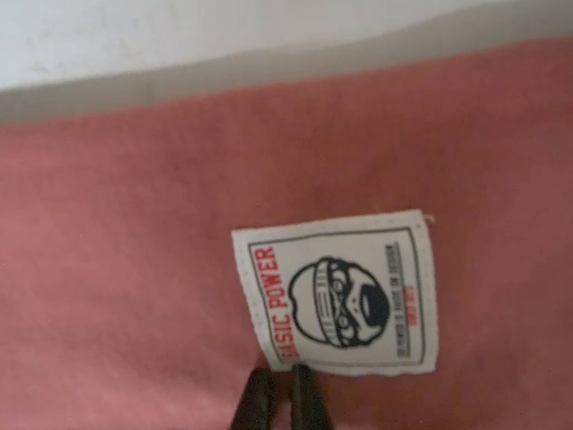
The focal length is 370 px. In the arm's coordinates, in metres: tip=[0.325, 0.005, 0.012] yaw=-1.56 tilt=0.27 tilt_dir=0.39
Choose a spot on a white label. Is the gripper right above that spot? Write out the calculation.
White label: at (339, 295)
Where the gripper would land: (272, 390)
Gap right in the picture: about 0.016 m
Gap up in the picture: about 0.028 m
Picture right, in the arm's axes = (cos(yaw), sin(yaw)) = (cos(-1.56), sin(-1.56)) = (0.011, -1.000)
Picture up, in the arm's axes = (-sin(yaw), cos(yaw)) = (1.000, 0.011)
Move = gap right * picture right + gap up * picture up = 0.016 * (0.011, -1.000) + 0.028 * (1.000, 0.011) = (0.028, -0.016) m
Goal = tip + move = (0.325, 0.005) + (0.028, -0.016) = (0.353, -0.011) m
Length of the move = sqrt(0.028^2 + (-0.016)^2) = 0.032 m
Lined up (within 0.02 m)? 0.032 >= 0.02, so no
